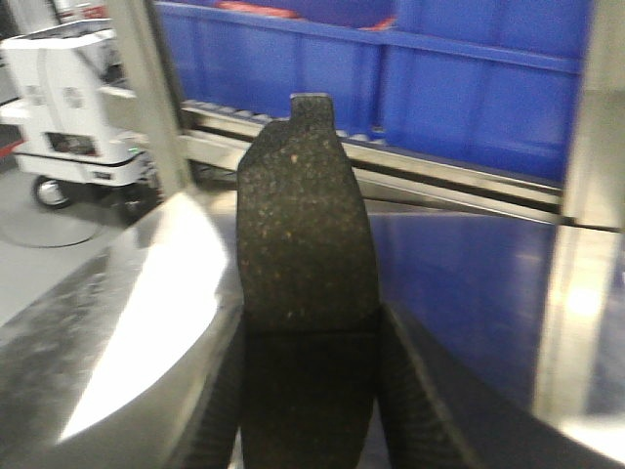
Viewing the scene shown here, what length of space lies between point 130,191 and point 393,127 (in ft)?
6.045

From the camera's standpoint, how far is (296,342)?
0.368 ft

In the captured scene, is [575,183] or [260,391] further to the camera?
[575,183]

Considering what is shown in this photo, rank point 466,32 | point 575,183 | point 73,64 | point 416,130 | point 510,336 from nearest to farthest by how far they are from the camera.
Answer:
1. point 510,336
2. point 575,183
3. point 466,32
4. point 416,130
5. point 73,64

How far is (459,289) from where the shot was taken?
0.509 meters

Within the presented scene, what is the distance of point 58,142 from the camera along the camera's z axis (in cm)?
223.9

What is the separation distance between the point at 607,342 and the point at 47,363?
51.5 centimetres

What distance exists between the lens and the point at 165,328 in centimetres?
48.8

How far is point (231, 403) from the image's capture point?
95mm

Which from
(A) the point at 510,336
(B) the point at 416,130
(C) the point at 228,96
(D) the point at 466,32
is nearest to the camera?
(A) the point at 510,336

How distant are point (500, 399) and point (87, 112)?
222.6 centimetres

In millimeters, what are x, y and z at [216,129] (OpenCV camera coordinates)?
(-160, -150, 811)

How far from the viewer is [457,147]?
70.6 centimetres

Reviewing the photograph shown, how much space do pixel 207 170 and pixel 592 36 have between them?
57.3 centimetres

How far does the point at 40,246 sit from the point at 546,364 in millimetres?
2331

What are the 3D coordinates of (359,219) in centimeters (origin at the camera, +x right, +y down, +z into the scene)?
(1.1, 0.0, 11.2)

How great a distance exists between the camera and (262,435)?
12.0 cm

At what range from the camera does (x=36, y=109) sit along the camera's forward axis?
2159 millimetres

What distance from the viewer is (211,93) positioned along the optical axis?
88.2 centimetres

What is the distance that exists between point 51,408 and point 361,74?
587mm

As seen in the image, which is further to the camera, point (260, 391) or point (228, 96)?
point (228, 96)

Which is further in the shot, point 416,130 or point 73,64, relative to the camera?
point 73,64

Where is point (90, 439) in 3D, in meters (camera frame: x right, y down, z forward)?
(-0.029, 0.029, 0.064)
